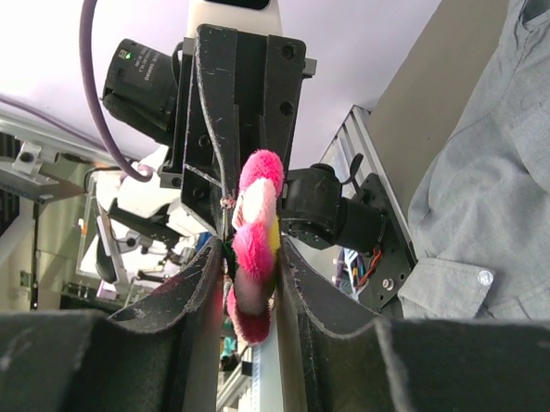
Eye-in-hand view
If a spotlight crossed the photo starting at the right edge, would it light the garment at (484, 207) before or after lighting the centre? before
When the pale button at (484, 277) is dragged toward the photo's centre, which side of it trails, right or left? right
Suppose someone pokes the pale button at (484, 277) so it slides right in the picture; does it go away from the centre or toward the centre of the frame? away from the centre
